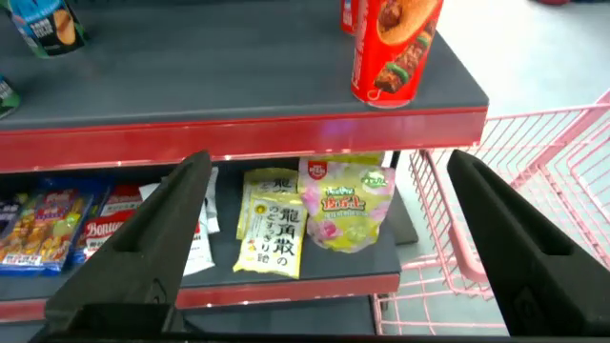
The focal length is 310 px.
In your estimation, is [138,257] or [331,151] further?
[331,151]

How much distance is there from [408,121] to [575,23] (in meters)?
2.999

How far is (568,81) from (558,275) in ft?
8.054

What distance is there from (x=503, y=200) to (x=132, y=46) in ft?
1.507

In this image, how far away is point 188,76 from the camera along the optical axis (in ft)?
1.147

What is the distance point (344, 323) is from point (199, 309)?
1.462 ft

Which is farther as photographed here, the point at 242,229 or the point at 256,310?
the point at 256,310

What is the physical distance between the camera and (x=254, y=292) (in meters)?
0.631

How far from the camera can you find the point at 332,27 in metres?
0.426

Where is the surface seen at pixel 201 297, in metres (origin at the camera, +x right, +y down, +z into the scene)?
(-0.201, 0.250, 0.634)

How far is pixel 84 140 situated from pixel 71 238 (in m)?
0.490

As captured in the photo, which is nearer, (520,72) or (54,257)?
(54,257)

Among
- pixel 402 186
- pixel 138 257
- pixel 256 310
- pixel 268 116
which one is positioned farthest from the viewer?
pixel 402 186

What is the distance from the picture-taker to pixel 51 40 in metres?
0.370

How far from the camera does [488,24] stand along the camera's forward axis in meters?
2.323

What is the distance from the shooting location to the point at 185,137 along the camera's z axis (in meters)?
0.300

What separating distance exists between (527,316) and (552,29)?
304.0cm

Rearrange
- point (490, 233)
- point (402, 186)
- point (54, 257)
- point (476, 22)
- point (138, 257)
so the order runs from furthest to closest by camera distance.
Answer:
point (476, 22) → point (402, 186) → point (54, 257) → point (490, 233) → point (138, 257)

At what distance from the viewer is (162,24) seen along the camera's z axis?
1.490 ft

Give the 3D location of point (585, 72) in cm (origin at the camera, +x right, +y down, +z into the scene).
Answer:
(177.3, -63.5, 191.9)

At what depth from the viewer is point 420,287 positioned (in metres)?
1.058

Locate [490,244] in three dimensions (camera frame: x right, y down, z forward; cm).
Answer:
(5.8, 2.2, 9.6)

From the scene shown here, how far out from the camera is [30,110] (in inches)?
12.39
